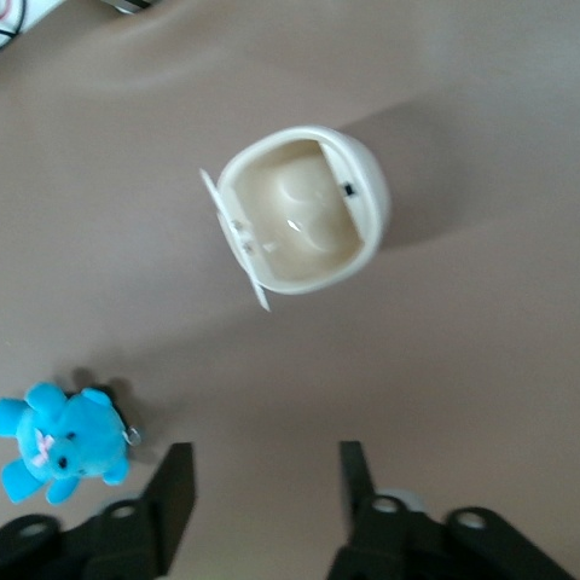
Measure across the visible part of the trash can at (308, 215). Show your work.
Physical span: about 13.1 cm
Edges: (273, 134), (337, 282)
Apparent span = sqrt((337 - 273)^2 + (282 - 134)^2) = 161 px
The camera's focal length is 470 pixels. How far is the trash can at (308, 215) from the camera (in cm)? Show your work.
Distance from the camera = focal length * physical span / apparent span = 470 * 13.1 / 161 = 38.2 cm
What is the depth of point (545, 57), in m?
0.42
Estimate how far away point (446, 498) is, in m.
0.58
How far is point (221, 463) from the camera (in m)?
0.68
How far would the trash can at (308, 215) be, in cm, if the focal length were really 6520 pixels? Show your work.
Distance from the camera = focal length * physical span / apparent span = 6520 * 13.1 / 161 = 530.5 cm
